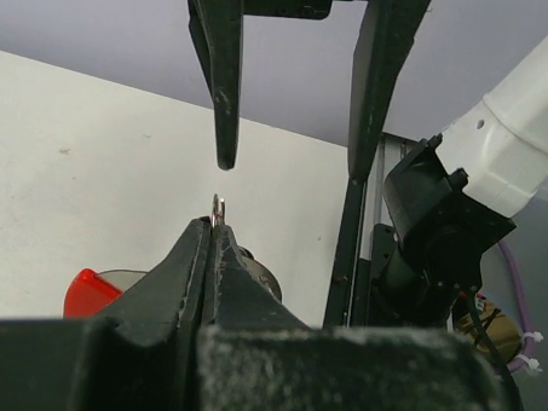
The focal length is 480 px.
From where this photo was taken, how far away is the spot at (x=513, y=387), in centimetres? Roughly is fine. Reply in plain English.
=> Seen from the camera, the spot at (x=513, y=387) lies at a depth of 41 cm.
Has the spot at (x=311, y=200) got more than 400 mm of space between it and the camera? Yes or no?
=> yes
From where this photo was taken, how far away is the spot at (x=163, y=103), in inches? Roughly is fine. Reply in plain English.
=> From where the picture was taken, the spot at (x=163, y=103) is about 25 in away.
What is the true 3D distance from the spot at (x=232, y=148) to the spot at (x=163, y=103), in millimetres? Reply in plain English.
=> In the real scene, the spot at (x=232, y=148) and the spot at (x=163, y=103) are separated by 507 mm, point to point.
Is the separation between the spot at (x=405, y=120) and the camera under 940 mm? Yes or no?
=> yes
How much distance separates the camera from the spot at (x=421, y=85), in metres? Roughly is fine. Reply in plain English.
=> Along the camera's viewing axis, the spot at (x=421, y=85) is 0.63 m out.
